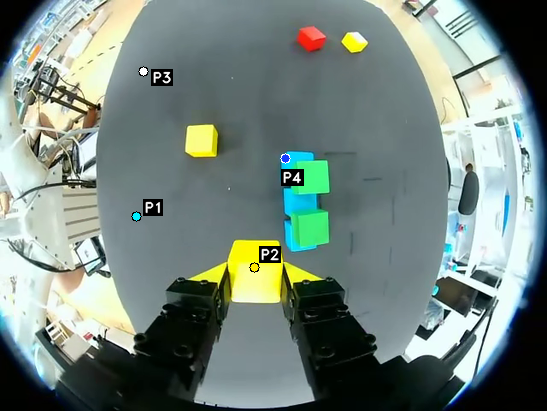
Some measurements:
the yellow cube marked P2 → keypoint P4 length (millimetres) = 132
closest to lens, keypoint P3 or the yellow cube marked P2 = yellow cube marked P2
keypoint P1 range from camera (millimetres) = 207
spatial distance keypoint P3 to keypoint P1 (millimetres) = 235
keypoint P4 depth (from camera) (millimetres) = 192
